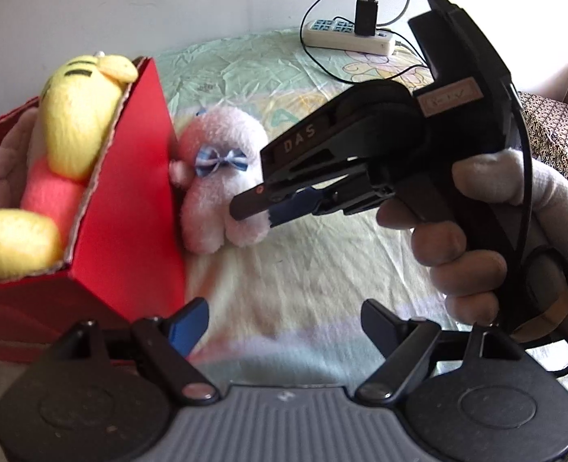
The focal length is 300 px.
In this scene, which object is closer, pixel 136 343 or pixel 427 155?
pixel 136 343

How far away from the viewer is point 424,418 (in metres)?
0.047

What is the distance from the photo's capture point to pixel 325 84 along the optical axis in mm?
387

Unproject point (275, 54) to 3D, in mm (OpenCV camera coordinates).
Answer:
(-16, -306, 460)

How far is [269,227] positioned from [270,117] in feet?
0.577

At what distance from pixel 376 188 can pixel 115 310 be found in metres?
0.144

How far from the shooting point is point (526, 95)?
649mm

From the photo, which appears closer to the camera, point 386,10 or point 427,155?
point 427,155

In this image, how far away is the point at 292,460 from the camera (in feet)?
0.129

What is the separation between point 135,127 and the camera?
0.511ft

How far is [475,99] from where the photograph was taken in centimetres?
11.1

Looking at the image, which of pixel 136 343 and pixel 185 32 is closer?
pixel 136 343

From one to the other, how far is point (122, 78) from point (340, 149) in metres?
0.135

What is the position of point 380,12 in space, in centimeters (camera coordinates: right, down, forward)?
(21.8, -49.8, 53.1)

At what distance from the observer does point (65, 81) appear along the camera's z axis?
11.4 centimetres

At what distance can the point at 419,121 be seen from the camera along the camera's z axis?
122 mm

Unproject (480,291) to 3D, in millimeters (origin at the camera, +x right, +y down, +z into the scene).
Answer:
(96, 30, 124)

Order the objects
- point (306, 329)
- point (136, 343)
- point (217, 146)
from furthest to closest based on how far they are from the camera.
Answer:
point (217, 146), point (306, 329), point (136, 343)

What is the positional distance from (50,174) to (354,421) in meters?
0.153

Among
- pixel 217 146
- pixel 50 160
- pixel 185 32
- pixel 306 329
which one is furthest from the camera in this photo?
pixel 185 32

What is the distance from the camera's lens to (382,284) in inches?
8.35

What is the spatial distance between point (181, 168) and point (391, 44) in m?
0.439

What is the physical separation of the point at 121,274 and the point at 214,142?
13.6 cm
